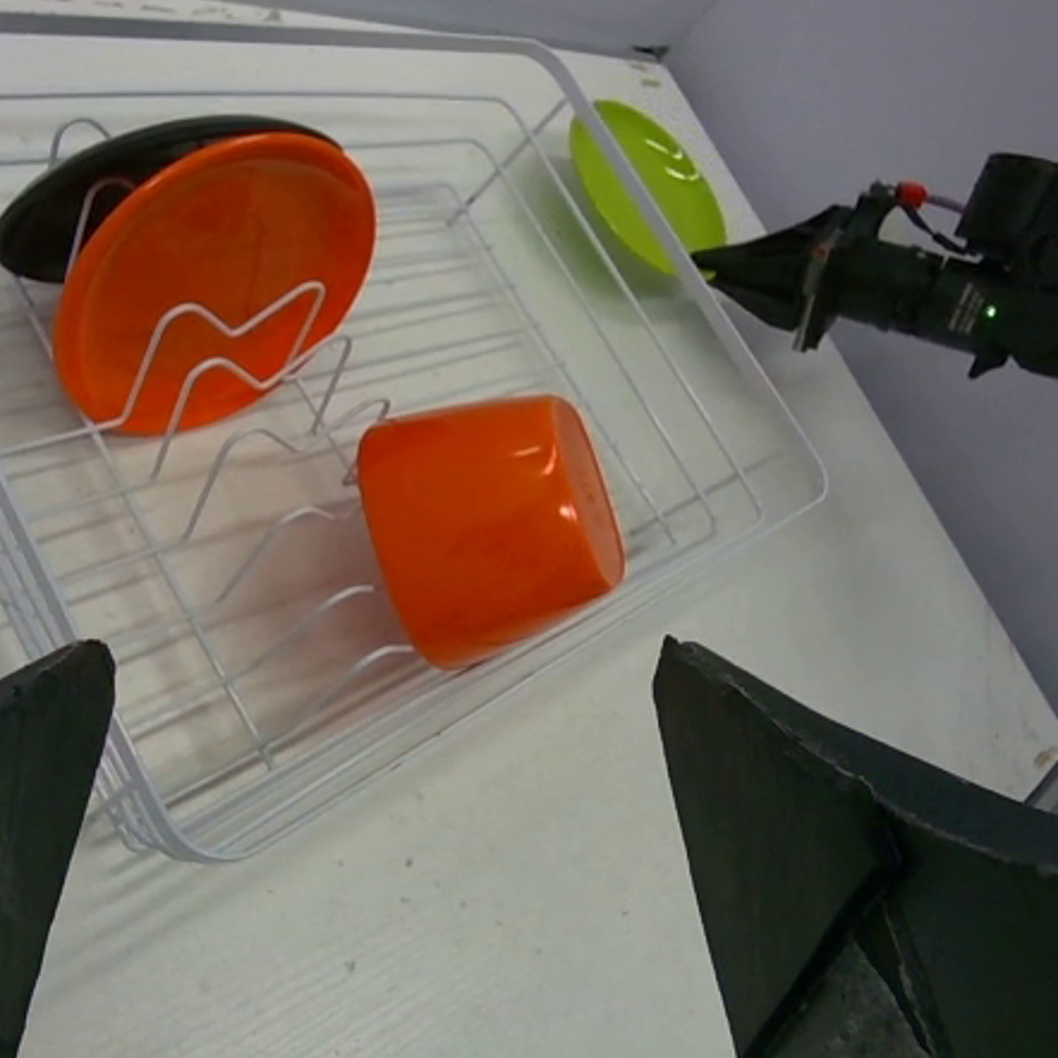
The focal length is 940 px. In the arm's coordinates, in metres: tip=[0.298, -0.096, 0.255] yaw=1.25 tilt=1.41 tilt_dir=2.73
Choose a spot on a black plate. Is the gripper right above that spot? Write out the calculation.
Black plate: pixel (34, 230)
Where the gripper would land: (59, 926)
Gap right in the image: about -0.072 m
Gap up in the image: about 0.231 m
Image right, in the arm's axes = (cos(yaw), sin(yaw)) = (cos(1.25), sin(1.25)) = (0.315, 0.949)
Image up, in the arm's axes = (-sin(yaw), cos(yaw)) = (-0.949, 0.315)
Move = gap right * image right + gap up * image up = -0.072 * (0.315, 0.949) + 0.231 * (-0.949, 0.315) = (-0.242, 0.004) m
New position = tip + move = (0.298, -0.096) + (-0.242, 0.004) = (0.056, -0.092) m
Length of the move = sqrt((-0.242)^2 + 0.004^2) = 0.242 m
Lined up (within 0.02 m)? 0.242 >= 0.02, so no
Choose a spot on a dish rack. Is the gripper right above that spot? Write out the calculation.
Dish rack: pixel (209, 551)
Where the gripper would land: (59, 926)
Gap right in the image: about 0.033 m
Gap up in the image: about 0.161 m
Image right, in the arm's axes = (cos(yaw), sin(yaw)) = (cos(1.25), sin(1.25)) = (0.315, 0.949)
Image up, in the arm's axes = (-sin(yaw), cos(yaw)) = (-0.949, 0.315)
Move = gap right * image right + gap up * image up = 0.033 * (0.315, 0.949) + 0.161 * (-0.949, 0.315) = (-0.142, 0.082) m
New position = tip + move = (0.298, -0.096) + (-0.142, 0.082) = (0.156, -0.014) m
Length of the move = sqrt((-0.142)^2 + 0.082^2) = 0.164 m
Lined up (within 0.02 m)? 0.164 >= 0.02, so no
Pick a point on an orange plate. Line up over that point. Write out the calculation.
Orange plate: pixel (257, 216)
Where the gripper would land: (59, 926)
Gap right in the image: about 0.003 m
Gap up in the image: about 0.243 m
Image right, in the arm's axes = (cos(yaw), sin(yaw)) = (cos(1.25), sin(1.25)) = (0.315, 0.949)
Image up, in the arm's axes = (-sin(yaw), cos(yaw)) = (-0.949, 0.315)
Move = gap right * image right + gap up * image up = 0.003 * (0.315, 0.949) + 0.243 * (-0.949, 0.315) = (-0.230, 0.079) m
New position = tip + move = (0.298, -0.096) + (-0.230, 0.079) = (0.068, -0.017) m
Length of the move = sqrt((-0.230)^2 + 0.079^2) = 0.243 m
Lined up before moving (within 0.02 m)? 0.243 >= 0.02, so no
